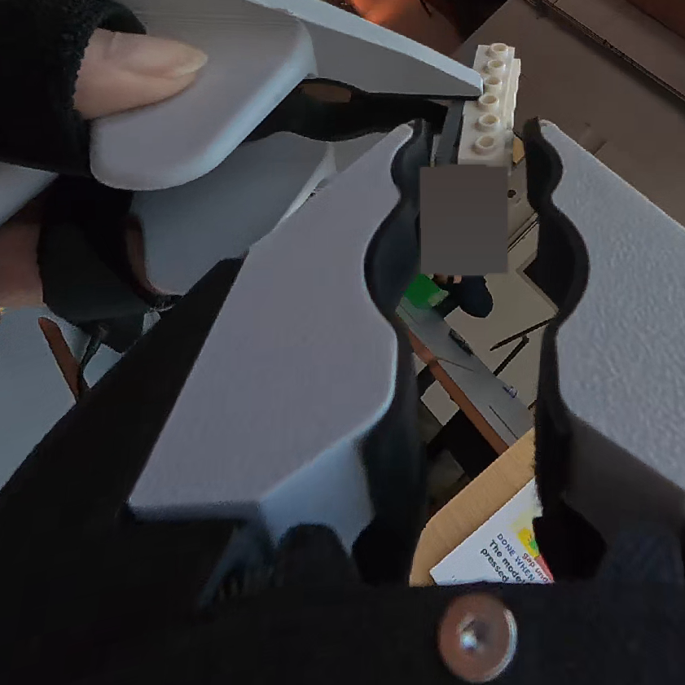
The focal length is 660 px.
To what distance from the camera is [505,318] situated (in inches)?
190.72

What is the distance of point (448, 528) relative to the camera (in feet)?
1.573

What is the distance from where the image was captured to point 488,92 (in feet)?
0.464

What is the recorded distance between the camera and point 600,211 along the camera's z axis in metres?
0.094

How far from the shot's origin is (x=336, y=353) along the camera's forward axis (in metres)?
0.084

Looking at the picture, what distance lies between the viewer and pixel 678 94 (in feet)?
13.358

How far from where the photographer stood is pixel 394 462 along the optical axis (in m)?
0.078
